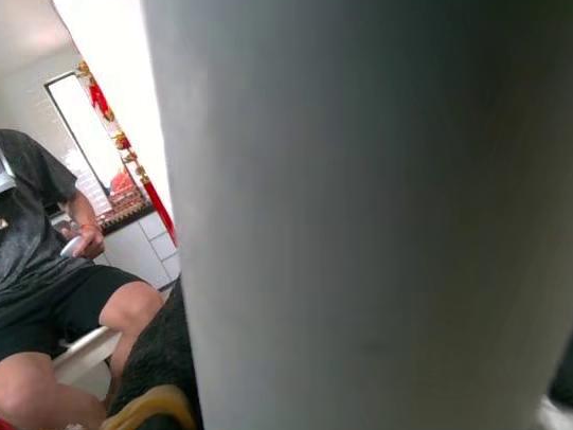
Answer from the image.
[INFO] the point at (506,276) z-depth: 4.4 centimeters
[INFO] measured depth of the point at (20,358): 89.0 centimeters
[INFO] the point at (506,276) ↔ the seated person at pixel (22,272) distance: 120.3 centimeters
[INFO] the seated person at pixel (22,272) z distance from camera: 103.5 centimeters
[INFO] the point at (395,381) depth: 5.1 centimeters
[INFO] more remote of the point at (435,334) and the point at (40,305): the point at (40,305)
[INFO] the point at (554,305) depth: 4.9 centimeters
[INFO] the point at (162,393) observed depth: 6.2 centimeters
